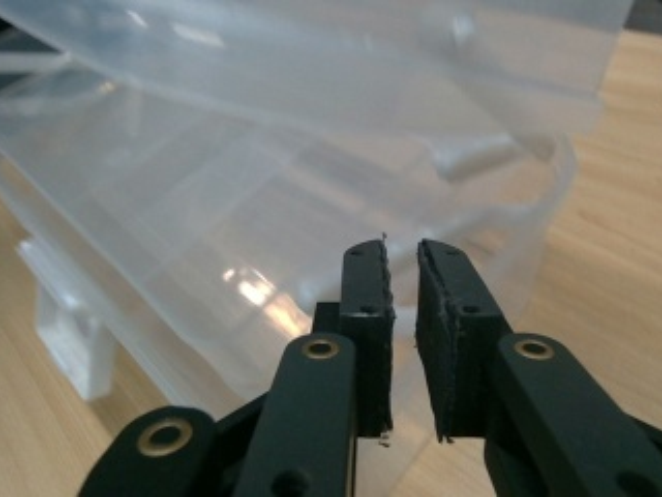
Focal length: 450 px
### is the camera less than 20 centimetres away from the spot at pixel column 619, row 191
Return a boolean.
false

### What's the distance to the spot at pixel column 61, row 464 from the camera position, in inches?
About 10.1 inches.

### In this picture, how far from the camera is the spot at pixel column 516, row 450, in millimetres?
The spot at pixel column 516, row 450 sits about 65 millimetres away.

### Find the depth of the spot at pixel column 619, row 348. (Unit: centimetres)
Close to 22.7 centimetres.

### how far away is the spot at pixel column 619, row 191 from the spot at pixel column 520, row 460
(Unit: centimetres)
It's about 29.3 centimetres.

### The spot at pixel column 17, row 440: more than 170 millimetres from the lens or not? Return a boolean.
true

